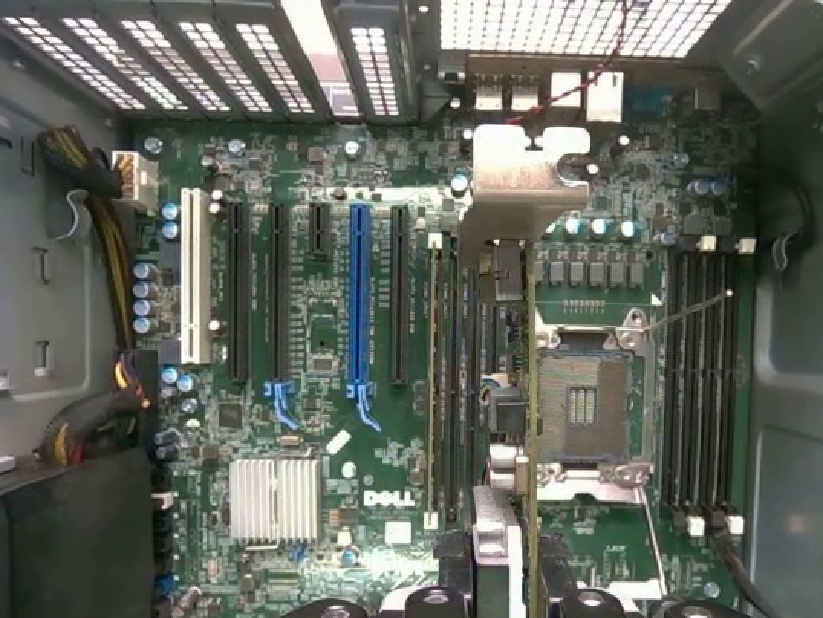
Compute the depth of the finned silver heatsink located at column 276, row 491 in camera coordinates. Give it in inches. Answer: 12.1 inches
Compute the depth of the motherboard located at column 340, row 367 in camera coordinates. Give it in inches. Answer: 12.2 inches
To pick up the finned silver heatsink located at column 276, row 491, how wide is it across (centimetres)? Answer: 4.6 centimetres
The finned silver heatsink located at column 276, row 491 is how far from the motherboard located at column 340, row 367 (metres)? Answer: 0.071 metres
